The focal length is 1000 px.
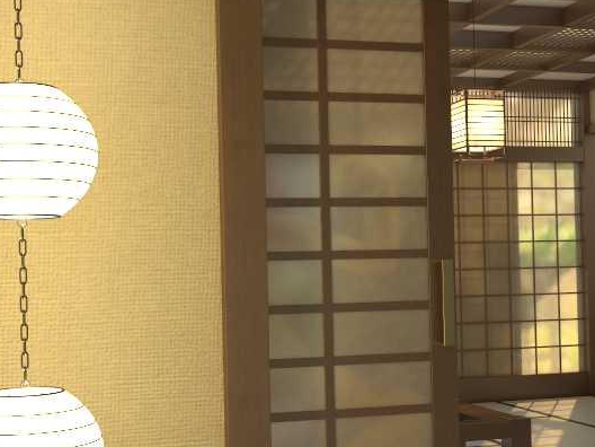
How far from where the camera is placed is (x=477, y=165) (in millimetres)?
9384

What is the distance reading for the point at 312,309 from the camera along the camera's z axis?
3.38m

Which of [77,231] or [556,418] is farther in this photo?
[556,418]

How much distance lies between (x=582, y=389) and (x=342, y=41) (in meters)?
6.94

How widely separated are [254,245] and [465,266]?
20.9ft

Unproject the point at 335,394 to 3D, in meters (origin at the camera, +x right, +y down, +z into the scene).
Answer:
(0.13, 0.58, 3.39)

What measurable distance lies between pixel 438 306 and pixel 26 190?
174cm

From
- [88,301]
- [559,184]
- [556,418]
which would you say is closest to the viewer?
[88,301]

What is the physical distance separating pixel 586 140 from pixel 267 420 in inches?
284

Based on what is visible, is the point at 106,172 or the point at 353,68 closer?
the point at 106,172

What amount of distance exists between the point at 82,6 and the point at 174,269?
857 mm

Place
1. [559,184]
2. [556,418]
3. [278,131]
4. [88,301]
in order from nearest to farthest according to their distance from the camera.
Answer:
1. [88,301]
2. [278,131]
3. [556,418]
4. [559,184]

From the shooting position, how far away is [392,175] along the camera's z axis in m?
3.50

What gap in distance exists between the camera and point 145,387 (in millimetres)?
3083

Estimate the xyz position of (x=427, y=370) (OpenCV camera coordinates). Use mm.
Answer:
(455, 516, 3497)

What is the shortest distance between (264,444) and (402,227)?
906mm

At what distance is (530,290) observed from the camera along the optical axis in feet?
31.1

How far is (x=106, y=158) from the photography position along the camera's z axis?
308cm

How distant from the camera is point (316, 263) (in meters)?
3.40

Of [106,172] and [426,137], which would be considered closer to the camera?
[106,172]

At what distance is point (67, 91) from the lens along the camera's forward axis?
306 centimetres

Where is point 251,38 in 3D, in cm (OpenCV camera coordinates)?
(-15, -58, 319)

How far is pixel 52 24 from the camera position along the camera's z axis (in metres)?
3.06
